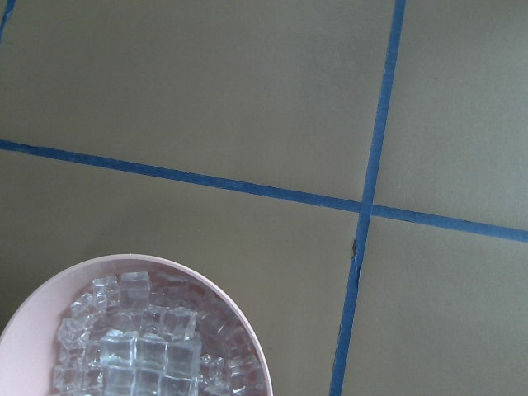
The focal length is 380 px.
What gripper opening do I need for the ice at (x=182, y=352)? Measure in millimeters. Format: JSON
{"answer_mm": 25}

